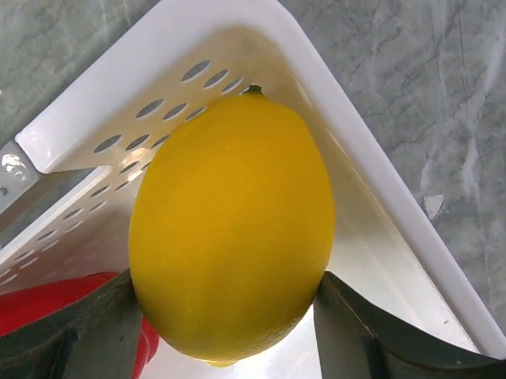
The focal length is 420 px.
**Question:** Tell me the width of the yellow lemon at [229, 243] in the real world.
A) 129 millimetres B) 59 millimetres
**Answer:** B)

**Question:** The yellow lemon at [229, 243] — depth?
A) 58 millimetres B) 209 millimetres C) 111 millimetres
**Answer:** C)

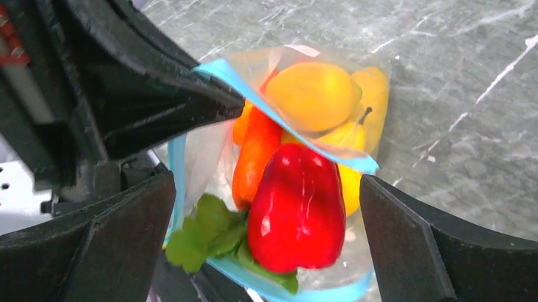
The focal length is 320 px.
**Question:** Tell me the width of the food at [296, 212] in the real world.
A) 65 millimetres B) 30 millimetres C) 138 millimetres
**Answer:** A)

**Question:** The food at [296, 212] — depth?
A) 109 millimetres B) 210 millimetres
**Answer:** B)

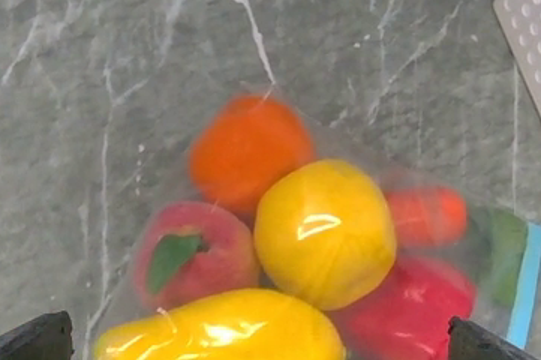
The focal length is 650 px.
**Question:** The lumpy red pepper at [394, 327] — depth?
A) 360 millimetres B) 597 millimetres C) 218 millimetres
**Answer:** A)

